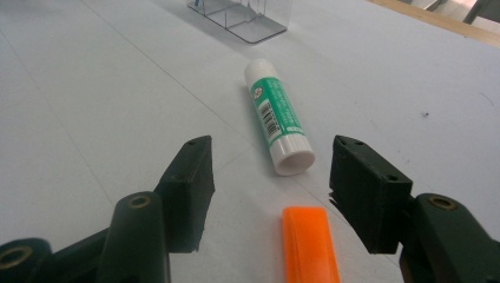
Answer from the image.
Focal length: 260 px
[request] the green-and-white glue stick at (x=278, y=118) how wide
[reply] roughly 2.3cm
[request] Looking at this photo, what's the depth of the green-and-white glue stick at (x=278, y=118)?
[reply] It's roughly 16.4cm from the lens.
